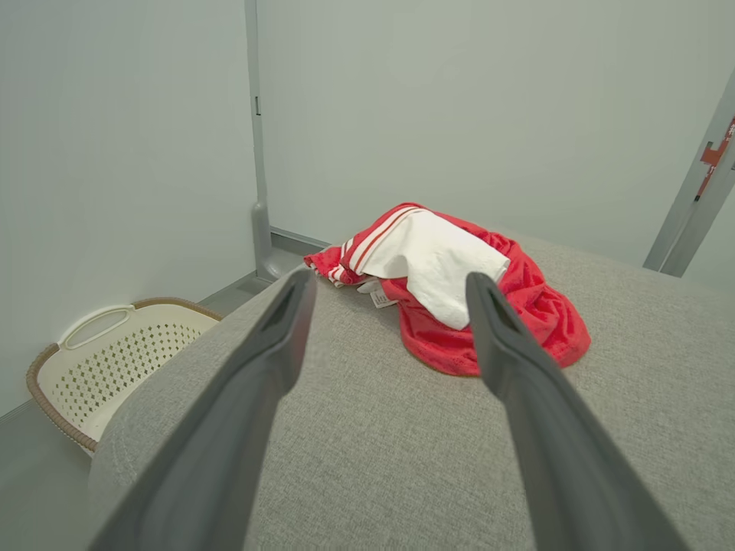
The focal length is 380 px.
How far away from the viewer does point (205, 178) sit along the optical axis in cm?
69.3

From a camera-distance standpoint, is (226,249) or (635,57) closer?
(635,57)

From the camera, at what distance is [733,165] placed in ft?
2.009

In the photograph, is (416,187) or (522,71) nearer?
(522,71)

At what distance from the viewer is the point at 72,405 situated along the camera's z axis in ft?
1.949

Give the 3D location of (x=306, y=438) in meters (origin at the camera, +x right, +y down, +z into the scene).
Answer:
(-0.038, 0.103, 0.240)

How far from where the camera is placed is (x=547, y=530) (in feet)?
0.189

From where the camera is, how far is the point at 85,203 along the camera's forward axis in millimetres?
526

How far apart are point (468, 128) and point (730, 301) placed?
0.547 m

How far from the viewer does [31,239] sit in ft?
1.583

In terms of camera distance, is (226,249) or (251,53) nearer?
(251,53)

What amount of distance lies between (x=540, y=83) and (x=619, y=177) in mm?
239

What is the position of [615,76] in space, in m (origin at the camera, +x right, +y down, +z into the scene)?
(0.444, -0.357, 0.634)

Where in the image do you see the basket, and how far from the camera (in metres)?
[111,360], 0.633 metres

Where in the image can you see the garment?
(455,298)

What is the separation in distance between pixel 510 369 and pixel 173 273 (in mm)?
738

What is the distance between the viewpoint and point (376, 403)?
0.259m

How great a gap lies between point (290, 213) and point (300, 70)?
0.375m

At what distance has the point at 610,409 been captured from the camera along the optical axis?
258 mm
